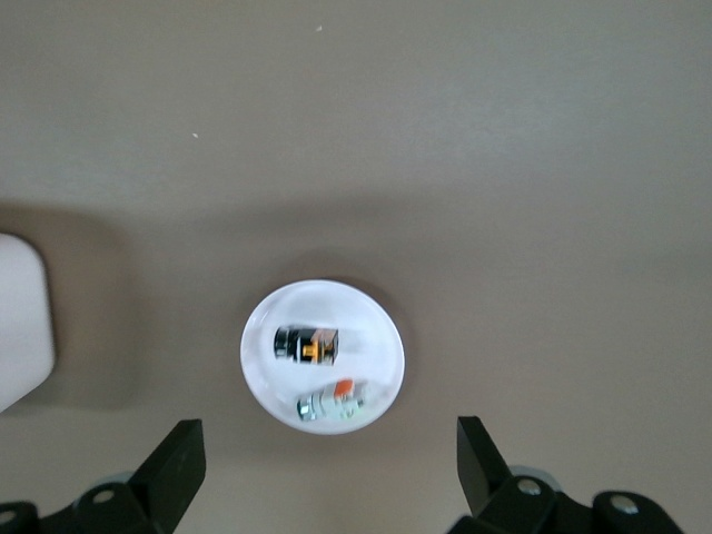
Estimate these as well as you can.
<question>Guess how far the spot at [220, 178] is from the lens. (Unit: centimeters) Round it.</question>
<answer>46 centimeters</answer>
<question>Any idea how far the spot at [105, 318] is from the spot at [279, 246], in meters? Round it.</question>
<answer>0.24 meters</answer>
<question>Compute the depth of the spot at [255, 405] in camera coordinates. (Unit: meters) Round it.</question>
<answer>0.52 meters</answer>
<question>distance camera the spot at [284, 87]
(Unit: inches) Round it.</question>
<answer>17 inches</answer>
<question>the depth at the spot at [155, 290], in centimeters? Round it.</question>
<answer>50 centimeters</answer>
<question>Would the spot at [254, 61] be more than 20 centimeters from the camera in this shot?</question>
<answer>yep</answer>
